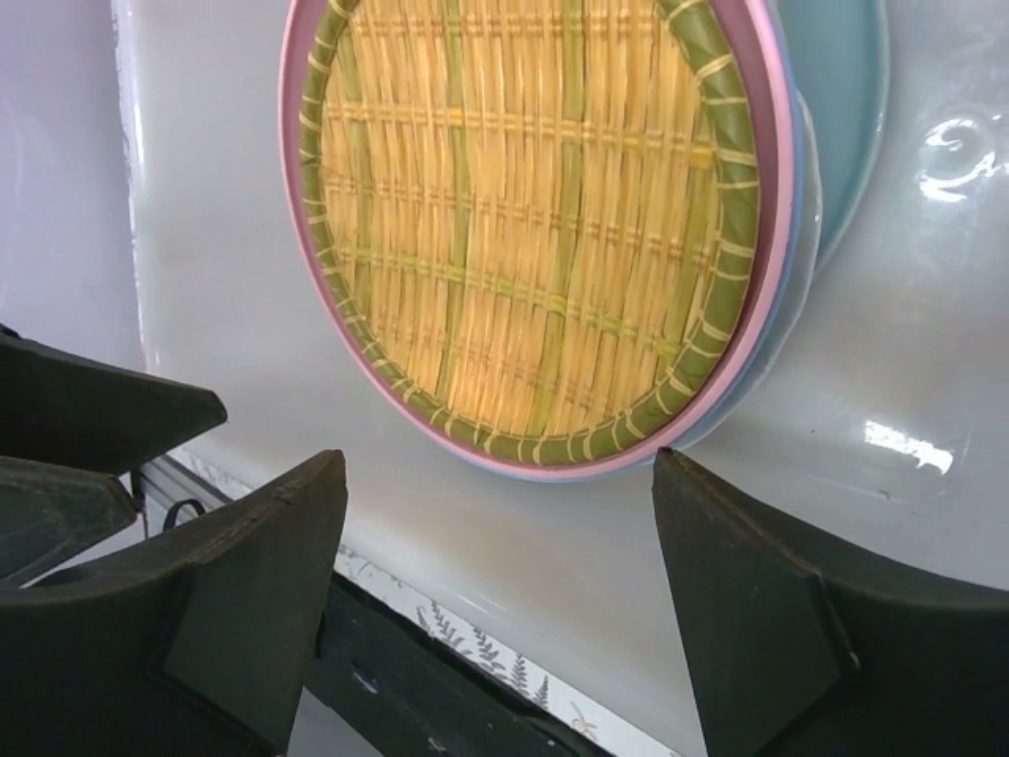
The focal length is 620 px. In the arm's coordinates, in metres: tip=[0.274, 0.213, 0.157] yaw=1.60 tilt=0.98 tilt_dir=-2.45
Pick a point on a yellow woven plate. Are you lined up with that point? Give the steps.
Yellow woven plate: pixel (530, 169)
Spot straight below the gripper: (631, 425)
Gap right in the image ≈ -0.037 m
Gap up in the image ≈ 0.080 m
Image right, in the arm's axes = (cos(yaw), sin(yaw)) = (cos(1.60), sin(1.60)) = (-0.029, 1.000)
Image up, in the arm's axes = (-sin(yaw), cos(yaw)) = (-1.000, -0.029)
Move = gap right * image right + gap up * image up = -0.037 * (-0.029, 1.000) + 0.080 * (-1.000, -0.029) = (-0.079, -0.039) m
Target = tip + move = (0.274, 0.213) + (-0.079, -0.039) = (0.195, 0.174) m
Distance to move = sqrt((-0.079)^2 + (-0.039)^2) = 0.088 m
Lined up (within 0.02 m)? 0.088 >= 0.02, so no
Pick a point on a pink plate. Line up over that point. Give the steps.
Pink plate: pixel (748, 24)
Spot straight below the gripper: (631, 425)
Gap right in the image ≈ 0.040 m
Gap up in the image ≈ 0.100 m
Image right, in the arm's axes = (cos(yaw), sin(yaw)) = (cos(1.60), sin(1.60)) = (-0.029, 1.000)
Image up, in the arm's axes = (-sin(yaw), cos(yaw)) = (-1.000, -0.029)
Move = gap right * image right + gap up * image up = 0.040 * (-0.029, 1.000) + 0.100 * (-1.000, -0.029) = (-0.101, 0.037) m
Target = tip + move = (0.274, 0.213) + (-0.101, 0.037) = (0.173, 0.250) m
Distance to move = sqrt((-0.101)^2 + 0.037^2) = 0.108 m
Already lined up (within 0.02 m)? 0.108 >= 0.02, so no
